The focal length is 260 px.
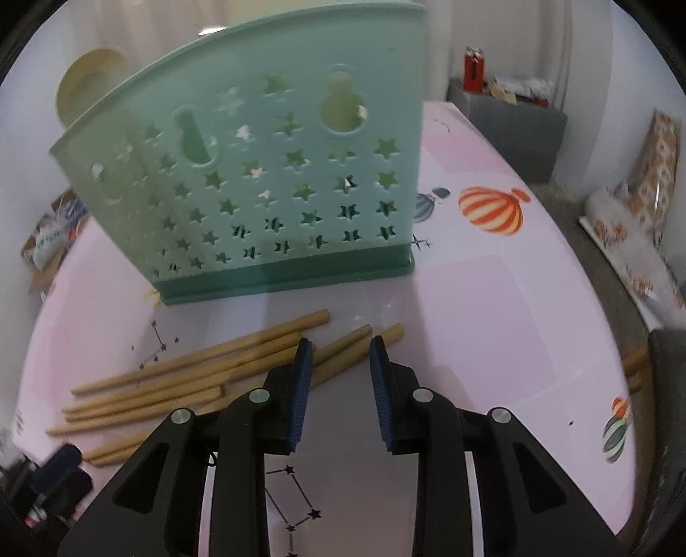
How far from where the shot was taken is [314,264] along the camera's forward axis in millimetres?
145

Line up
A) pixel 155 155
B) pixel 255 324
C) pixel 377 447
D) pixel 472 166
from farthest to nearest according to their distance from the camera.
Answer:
pixel 472 166, pixel 255 324, pixel 377 447, pixel 155 155

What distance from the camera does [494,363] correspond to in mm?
117

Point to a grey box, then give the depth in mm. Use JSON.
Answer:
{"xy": [510, 124], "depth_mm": 700}

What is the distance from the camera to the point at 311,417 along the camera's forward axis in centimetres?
11.5

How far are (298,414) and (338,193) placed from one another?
89 mm

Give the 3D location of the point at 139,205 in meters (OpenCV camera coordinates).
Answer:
(-0.099, -0.038, 0.098)

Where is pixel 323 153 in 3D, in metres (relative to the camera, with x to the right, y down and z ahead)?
(-0.007, -0.050, 0.093)

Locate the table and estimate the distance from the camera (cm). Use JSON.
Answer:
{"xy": [493, 300], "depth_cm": 13.9}

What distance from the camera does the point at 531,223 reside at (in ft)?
0.567

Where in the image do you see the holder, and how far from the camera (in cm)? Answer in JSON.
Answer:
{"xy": [266, 180], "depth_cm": 10.0}

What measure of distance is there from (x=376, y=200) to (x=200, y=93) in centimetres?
8.7

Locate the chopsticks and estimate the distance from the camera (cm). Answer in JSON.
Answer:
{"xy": [193, 369], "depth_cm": 13.3}

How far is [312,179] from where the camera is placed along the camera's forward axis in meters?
0.103

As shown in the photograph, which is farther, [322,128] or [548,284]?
[548,284]

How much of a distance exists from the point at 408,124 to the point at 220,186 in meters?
0.080

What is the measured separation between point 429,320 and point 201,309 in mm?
145

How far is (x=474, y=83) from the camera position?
658mm

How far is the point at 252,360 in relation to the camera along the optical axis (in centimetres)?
13.3

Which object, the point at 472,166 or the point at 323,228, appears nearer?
the point at 323,228

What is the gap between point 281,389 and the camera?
85 millimetres
